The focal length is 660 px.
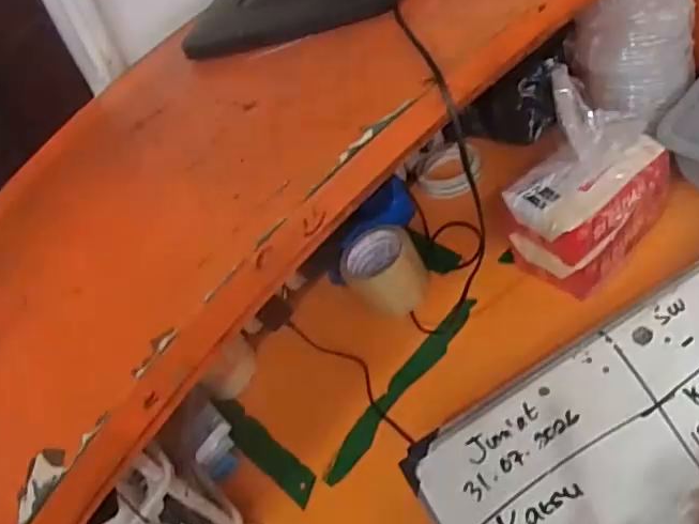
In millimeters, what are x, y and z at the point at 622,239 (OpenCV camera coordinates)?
(326, -30, 744)

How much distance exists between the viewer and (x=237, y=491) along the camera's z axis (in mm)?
809

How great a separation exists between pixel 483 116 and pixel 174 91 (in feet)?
1.795

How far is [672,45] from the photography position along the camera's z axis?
736mm

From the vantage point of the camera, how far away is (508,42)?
495mm

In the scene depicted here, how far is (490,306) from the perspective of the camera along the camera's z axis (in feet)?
2.611

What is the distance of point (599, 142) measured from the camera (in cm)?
69.6

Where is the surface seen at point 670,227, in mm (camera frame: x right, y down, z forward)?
(399, -50, 758)

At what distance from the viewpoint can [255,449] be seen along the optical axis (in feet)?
2.757

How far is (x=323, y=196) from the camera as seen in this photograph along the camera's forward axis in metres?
0.435

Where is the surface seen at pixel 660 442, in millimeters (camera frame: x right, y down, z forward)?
(272, 162, 522)

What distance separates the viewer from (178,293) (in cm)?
41.2

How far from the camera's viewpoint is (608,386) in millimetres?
572
